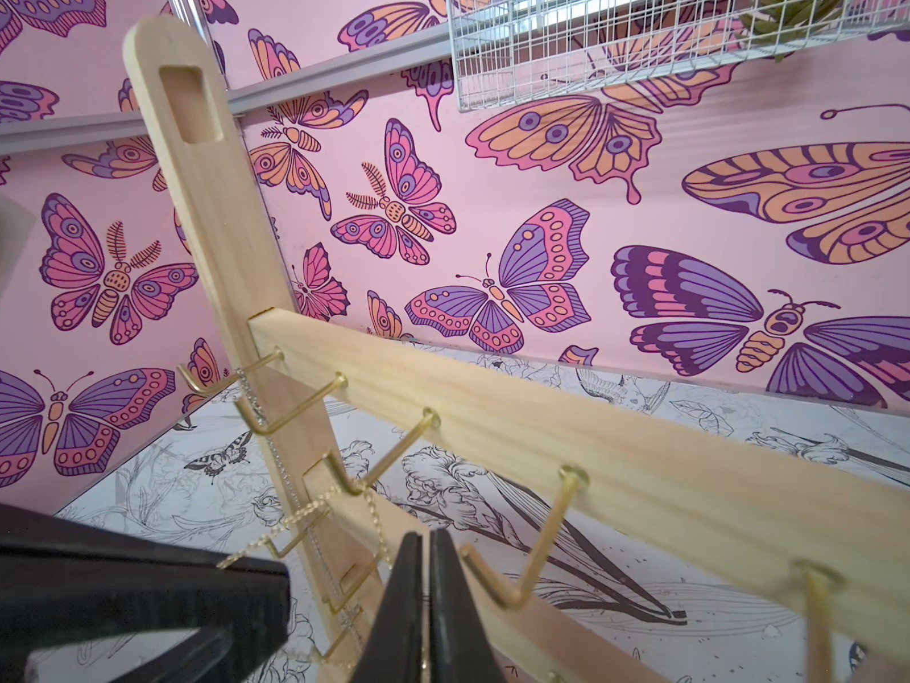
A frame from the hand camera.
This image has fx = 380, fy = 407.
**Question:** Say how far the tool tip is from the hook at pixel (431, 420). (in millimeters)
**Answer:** Roughly 31 millimeters

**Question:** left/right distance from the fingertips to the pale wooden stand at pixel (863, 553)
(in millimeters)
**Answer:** 66 millimeters right

